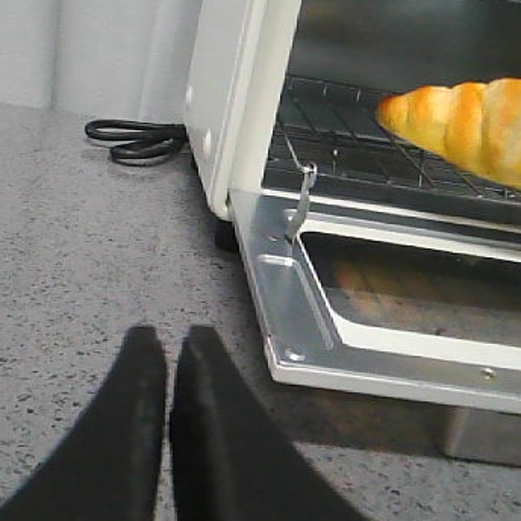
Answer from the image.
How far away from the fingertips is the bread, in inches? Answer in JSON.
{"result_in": 12.3}

